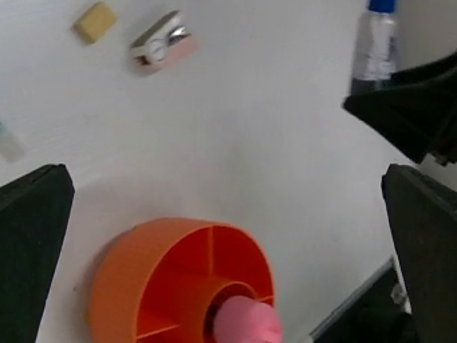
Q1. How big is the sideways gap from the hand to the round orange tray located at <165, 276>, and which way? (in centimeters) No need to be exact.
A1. 6 centimeters left

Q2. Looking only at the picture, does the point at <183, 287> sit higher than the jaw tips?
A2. no

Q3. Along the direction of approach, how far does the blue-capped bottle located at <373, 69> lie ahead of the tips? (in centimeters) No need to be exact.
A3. around 22 centimeters

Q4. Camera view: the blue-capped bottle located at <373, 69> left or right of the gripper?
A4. right

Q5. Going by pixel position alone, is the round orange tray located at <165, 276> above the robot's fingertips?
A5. no

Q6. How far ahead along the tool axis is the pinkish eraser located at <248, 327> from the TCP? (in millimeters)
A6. around 38 millimeters

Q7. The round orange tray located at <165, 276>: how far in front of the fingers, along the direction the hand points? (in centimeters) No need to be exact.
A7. around 9 centimeters

